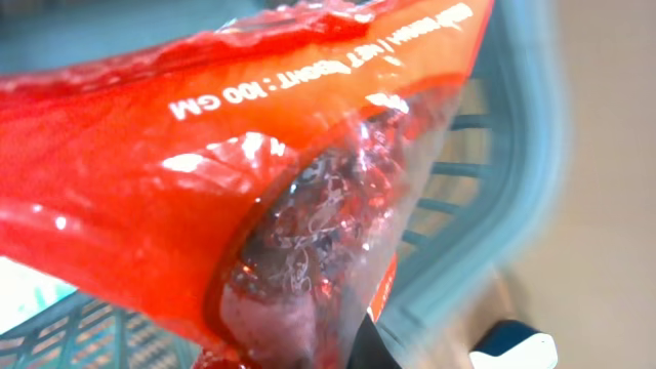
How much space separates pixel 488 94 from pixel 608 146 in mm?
319

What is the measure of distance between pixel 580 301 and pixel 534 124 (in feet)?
1.786

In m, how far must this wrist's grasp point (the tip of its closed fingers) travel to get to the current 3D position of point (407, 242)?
0.128

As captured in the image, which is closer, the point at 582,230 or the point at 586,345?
the point at 582,230

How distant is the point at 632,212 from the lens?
43.2 cm

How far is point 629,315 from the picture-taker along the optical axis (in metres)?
0.513

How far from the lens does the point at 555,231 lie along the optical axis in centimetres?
54.2

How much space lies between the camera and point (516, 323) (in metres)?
0.629

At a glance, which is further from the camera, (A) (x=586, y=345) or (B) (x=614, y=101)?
(A) (x=586, y=345)

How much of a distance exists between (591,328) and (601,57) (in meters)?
0.479

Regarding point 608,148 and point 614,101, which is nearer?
point 614,101

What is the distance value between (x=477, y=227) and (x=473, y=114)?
79 millimetres

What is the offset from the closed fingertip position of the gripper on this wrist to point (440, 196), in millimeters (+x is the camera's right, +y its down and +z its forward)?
(81, -26, 142)

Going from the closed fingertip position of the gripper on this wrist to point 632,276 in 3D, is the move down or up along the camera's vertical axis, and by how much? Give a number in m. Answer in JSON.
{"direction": "down", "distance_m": 0.098}

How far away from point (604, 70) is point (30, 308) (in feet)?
1.981

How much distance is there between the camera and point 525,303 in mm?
688

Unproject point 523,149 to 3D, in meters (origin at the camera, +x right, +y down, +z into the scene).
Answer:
(0.120, -0.022, 0.204)

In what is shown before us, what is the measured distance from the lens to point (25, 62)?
0.263 m

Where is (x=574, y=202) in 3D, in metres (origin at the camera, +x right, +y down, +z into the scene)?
(0.365, 0.026, 0.488)

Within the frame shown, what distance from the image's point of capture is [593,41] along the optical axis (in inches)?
14.52

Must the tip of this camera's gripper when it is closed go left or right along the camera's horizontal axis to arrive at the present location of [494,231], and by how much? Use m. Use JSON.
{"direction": "right", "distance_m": 0.097}

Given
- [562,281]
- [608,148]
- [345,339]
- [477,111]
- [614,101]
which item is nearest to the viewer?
[345,339]

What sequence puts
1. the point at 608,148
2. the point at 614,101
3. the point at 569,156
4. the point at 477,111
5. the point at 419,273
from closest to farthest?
the point at 419,273 → the point at 477,111 → the point at 614,101 → the point at 608,148 → the point at 569,156

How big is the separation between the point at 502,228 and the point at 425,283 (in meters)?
0.058

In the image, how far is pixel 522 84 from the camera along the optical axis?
0.198m

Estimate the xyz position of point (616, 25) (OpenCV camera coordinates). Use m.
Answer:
(0.304, -0.169, 0.348)

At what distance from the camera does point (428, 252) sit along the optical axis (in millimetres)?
196
